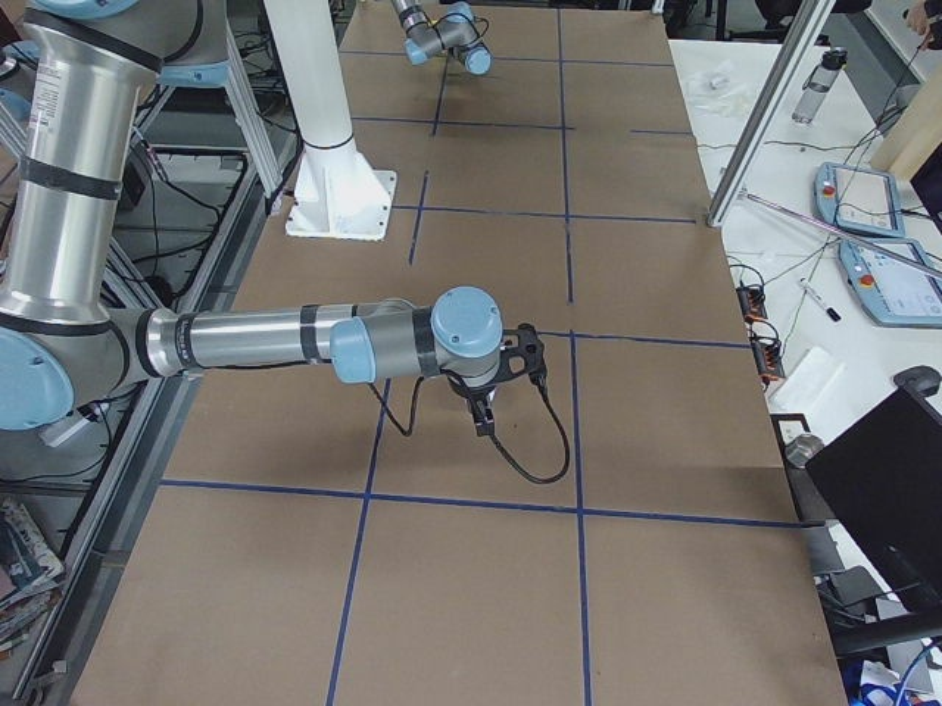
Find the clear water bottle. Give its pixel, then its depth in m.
(822, 78), 1.811 m
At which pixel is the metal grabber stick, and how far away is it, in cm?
(785, 211), 163.0 cm
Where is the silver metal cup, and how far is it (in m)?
(802, 447), 1.100 m
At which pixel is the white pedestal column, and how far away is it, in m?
(336, 193), 1.371 m
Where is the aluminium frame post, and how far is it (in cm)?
(808, 25), 101.6 cm
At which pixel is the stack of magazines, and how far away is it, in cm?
(30, 571), 151.9 cm
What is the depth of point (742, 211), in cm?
163.2
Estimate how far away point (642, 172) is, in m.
1.58
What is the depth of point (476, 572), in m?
0.94
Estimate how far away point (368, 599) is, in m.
0.92
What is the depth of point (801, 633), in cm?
89.2
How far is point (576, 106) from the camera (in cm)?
178.2
